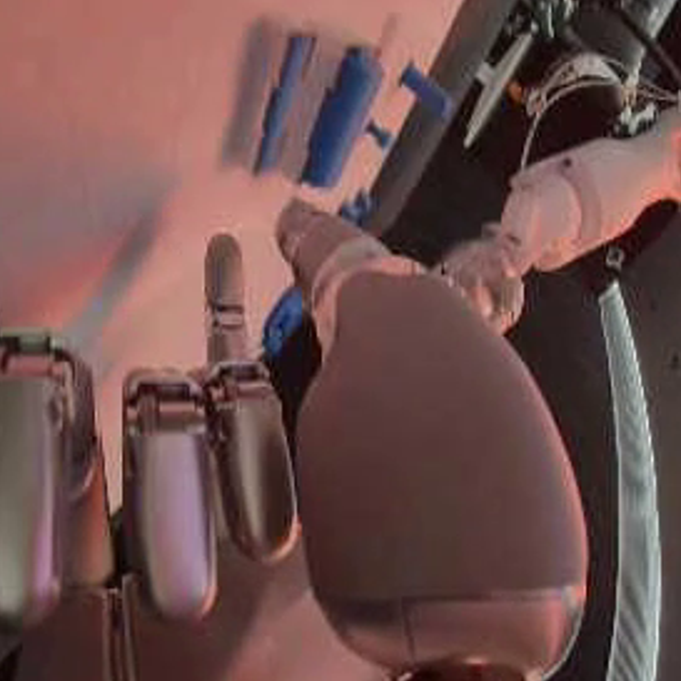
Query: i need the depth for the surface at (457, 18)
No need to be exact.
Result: Depth: 12 inches.
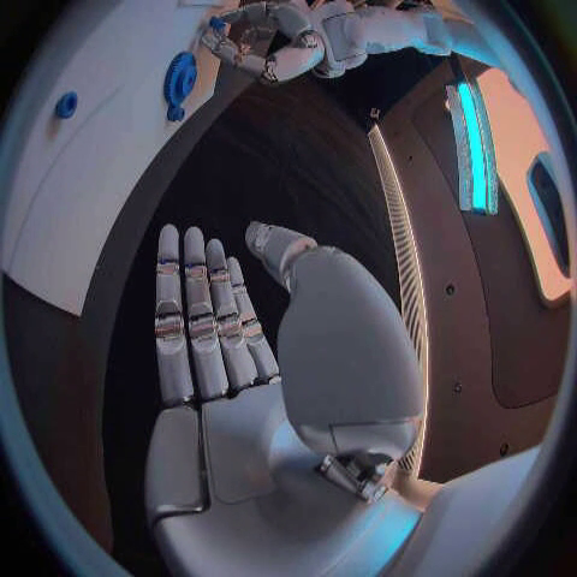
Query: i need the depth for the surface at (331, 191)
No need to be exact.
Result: Depth: 43 inches.
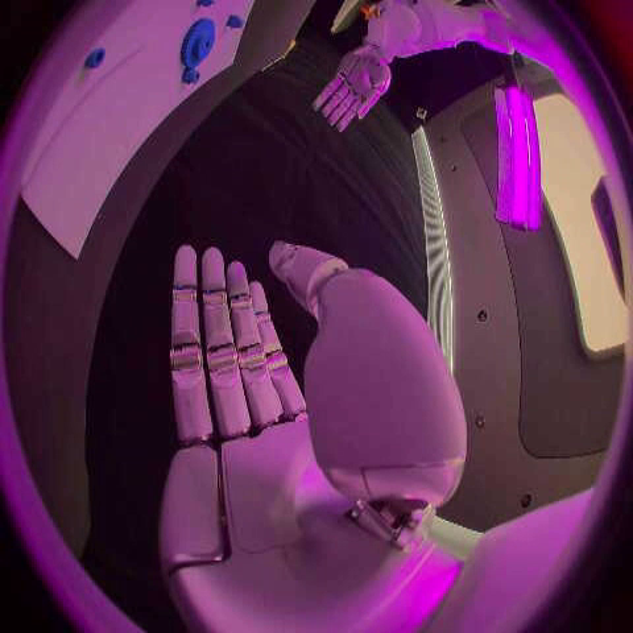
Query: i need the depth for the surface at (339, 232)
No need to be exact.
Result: Depth: 37 inches.
